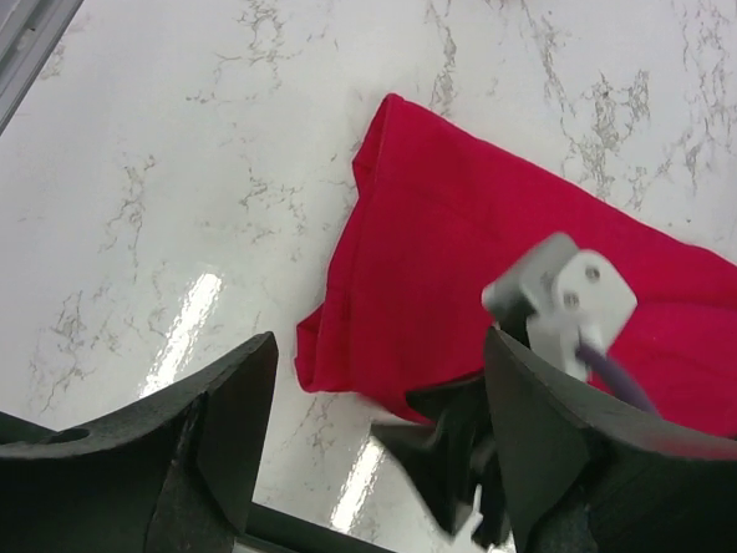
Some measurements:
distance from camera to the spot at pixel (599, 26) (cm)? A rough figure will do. Roughly 45 cm.
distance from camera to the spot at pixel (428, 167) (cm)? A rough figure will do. Roughly 39 cm.
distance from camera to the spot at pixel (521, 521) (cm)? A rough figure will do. Roughly 11 cm.
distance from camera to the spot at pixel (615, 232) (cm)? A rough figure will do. Roughly 43 cm.
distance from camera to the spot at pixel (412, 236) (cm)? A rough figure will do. Roughly 38 cm.
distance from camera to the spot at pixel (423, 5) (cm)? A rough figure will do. Roughly 41 cm.
